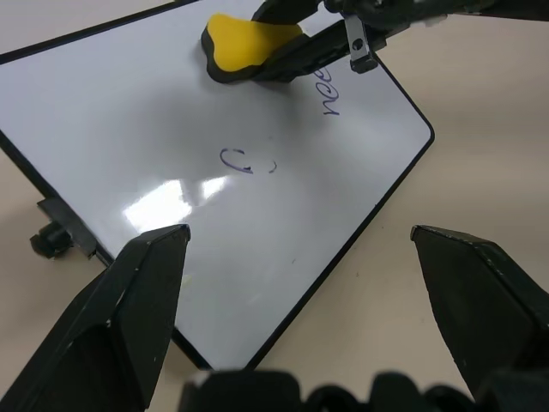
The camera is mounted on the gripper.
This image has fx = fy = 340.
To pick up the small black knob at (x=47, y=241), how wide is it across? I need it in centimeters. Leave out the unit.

1.5

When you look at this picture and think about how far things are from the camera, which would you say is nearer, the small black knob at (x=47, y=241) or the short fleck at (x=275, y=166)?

small black knob

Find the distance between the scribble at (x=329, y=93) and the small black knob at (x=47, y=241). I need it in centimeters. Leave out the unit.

20.9

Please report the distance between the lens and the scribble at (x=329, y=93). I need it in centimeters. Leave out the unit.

26.1

